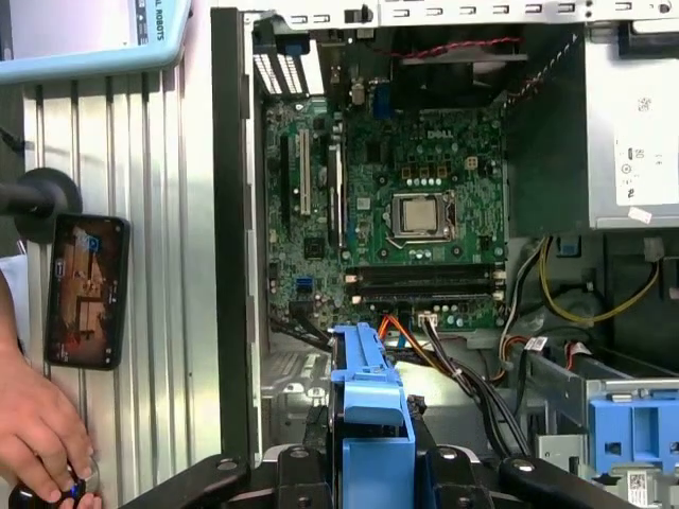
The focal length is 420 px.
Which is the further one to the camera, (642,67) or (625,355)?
(625,355)

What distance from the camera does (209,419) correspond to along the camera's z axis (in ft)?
1.495

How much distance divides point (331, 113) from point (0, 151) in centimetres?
38.1

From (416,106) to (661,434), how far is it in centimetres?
31.2

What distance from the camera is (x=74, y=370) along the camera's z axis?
1.508 ft

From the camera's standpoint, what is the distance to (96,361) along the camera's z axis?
0.448m

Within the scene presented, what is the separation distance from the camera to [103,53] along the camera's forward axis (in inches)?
16.64

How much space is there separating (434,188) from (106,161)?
0.357m

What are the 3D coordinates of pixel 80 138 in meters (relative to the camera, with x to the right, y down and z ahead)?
(-0.287, -0.134, 0.459)

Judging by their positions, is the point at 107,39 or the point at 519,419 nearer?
the point at 519,419

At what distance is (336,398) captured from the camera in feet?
0.480

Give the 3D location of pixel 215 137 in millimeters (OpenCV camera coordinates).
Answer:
(-83, -82, 280)

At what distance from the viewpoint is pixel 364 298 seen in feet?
1.375

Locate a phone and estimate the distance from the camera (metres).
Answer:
(85, 286), 0.446 metres

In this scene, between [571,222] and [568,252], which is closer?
[571,222]

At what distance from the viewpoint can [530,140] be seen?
381 mm

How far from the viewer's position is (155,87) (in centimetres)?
45.6
